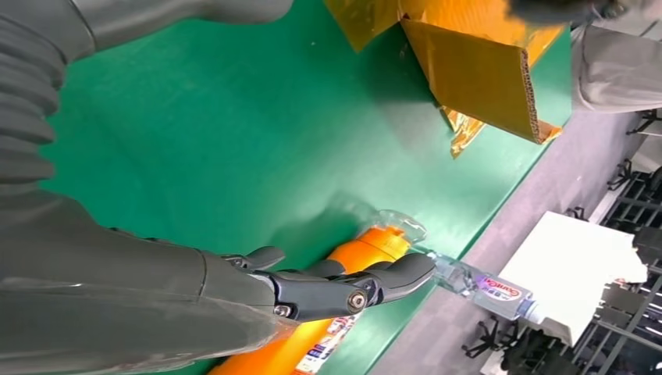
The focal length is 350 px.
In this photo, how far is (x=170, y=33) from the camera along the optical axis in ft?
0.77

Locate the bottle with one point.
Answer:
[368, 250]

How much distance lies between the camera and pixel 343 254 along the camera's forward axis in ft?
1.30

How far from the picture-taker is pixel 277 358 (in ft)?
1.07

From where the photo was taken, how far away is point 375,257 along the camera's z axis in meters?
0.39

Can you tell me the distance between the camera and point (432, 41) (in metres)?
0.35
